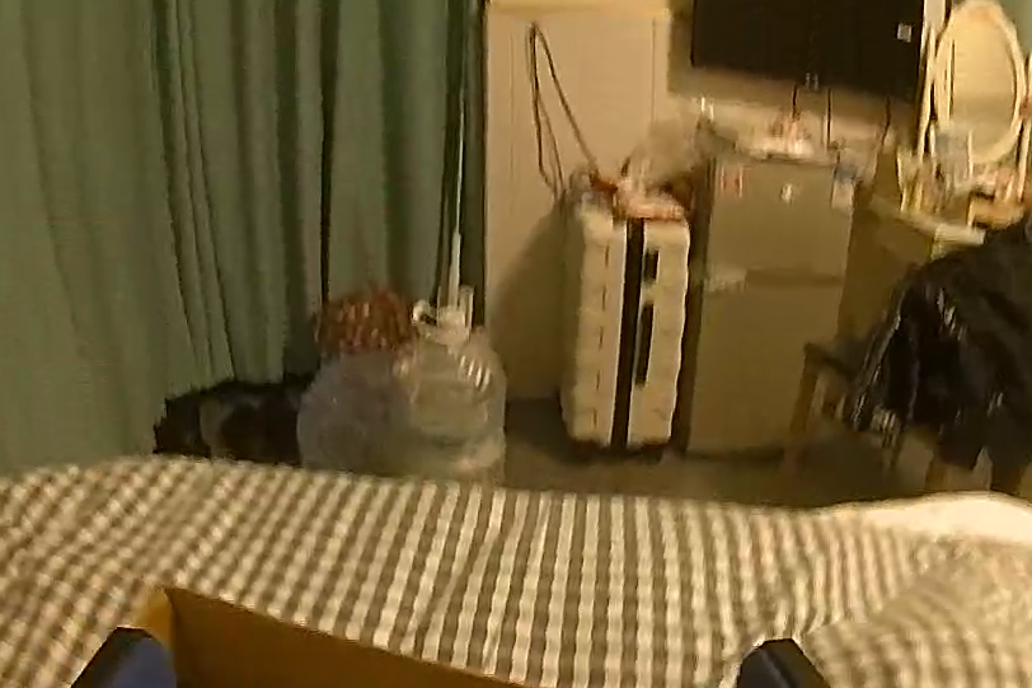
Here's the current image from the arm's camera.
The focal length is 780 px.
Looking at the white suitcase, how wide is it (m)? No need to be exact. Answer in JSON.

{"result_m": 0.3}

How far away from the viewer does the small fridge at 772,223 sit (m)? No need to be exact. Answer in JSON.

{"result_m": 1.7}

From the white suitcase at 623,268, how far is the small fridge at 772,223 (m)? No need to be exact. Answer in JSON.

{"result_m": 0.4}

